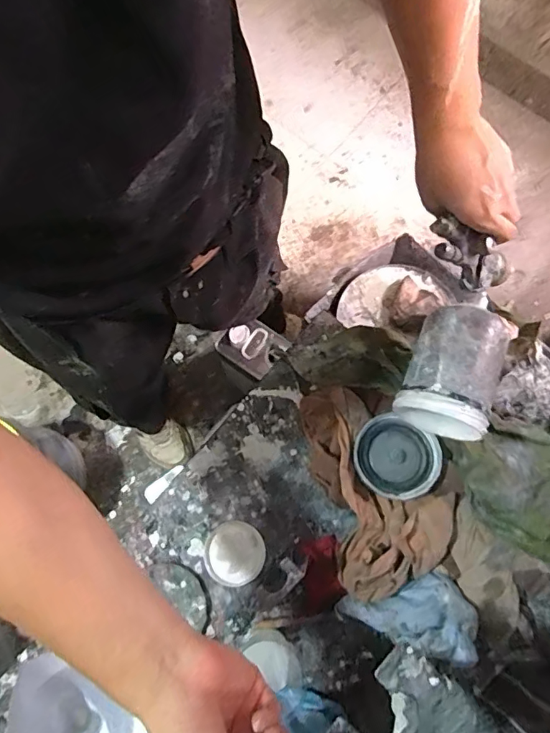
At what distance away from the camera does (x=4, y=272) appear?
0.359 meters

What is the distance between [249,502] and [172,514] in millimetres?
93

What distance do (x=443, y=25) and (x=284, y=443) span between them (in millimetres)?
443

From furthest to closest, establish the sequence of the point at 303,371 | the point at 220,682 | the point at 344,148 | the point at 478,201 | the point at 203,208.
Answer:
the point at 344,148
the point at 303,371
the point at 478,201
the point at 203,208
the point at 220,682

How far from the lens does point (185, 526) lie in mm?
577

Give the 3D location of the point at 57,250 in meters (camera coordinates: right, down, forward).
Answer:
(-0.157, -0.084, 0.350)

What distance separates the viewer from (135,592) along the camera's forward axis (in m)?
0.335

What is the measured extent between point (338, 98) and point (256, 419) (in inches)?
51.94

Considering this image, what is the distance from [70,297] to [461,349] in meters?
0.361

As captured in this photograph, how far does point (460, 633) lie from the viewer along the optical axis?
1.622 feet

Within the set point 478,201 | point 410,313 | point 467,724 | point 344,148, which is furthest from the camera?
point 344,148

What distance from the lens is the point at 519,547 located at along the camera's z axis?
0.507 metres

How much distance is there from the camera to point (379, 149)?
1479 mm

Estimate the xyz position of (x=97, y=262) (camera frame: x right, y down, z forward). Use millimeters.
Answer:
(-138, -81, 379)

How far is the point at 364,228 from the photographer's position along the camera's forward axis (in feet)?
4.723

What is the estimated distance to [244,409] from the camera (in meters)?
0.619

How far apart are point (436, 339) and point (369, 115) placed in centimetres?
127.1

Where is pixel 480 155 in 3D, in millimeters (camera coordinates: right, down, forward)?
(180, -185, 428)

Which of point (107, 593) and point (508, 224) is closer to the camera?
point (107, 593)

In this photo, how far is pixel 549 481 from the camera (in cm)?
54.3

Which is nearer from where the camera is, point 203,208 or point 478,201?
point 203,208

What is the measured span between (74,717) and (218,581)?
18.1 centimetres

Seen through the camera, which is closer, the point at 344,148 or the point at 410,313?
the point at 410,313
